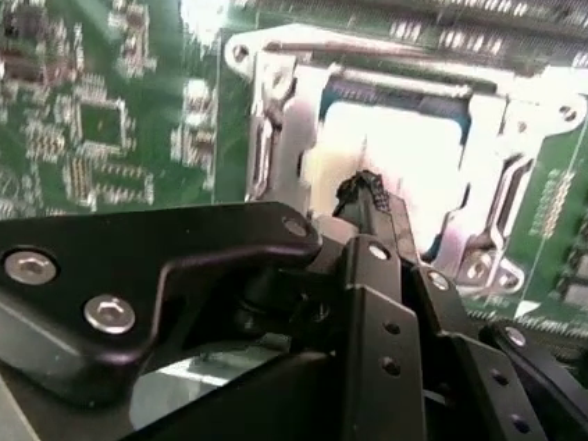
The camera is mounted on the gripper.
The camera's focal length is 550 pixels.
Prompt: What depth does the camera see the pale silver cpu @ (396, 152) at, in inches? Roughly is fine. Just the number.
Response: 6

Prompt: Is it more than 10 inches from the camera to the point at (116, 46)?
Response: Nope

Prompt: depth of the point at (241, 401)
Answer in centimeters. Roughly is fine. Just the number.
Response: 8

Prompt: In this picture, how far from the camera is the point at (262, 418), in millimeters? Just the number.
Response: 74

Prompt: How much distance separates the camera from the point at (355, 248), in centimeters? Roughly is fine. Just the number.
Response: 12

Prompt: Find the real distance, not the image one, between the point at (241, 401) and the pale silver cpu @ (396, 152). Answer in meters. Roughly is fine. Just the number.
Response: 0.10

